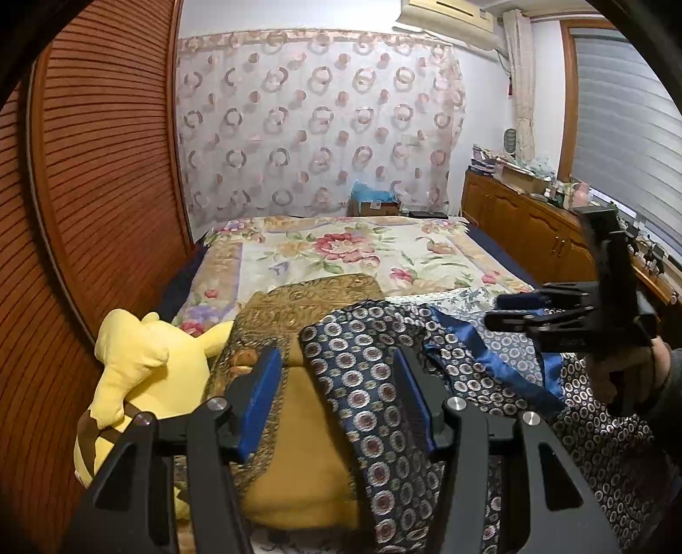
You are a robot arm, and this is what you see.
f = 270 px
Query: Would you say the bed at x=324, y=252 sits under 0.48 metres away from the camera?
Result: nope
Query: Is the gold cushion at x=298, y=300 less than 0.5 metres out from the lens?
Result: yep
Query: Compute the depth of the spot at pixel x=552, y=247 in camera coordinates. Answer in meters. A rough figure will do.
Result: 1.2 metres
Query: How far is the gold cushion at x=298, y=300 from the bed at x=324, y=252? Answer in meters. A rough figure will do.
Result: 0.8 metres
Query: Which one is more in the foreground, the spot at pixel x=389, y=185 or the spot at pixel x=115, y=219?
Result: the spot at pixel x=115, y=219
